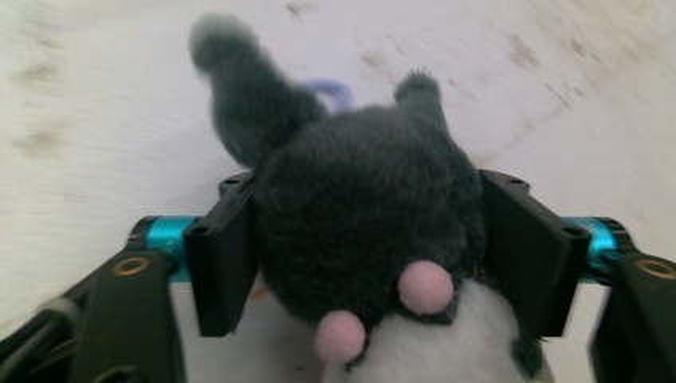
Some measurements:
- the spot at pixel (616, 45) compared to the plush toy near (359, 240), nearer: plush toy near (359, 240)
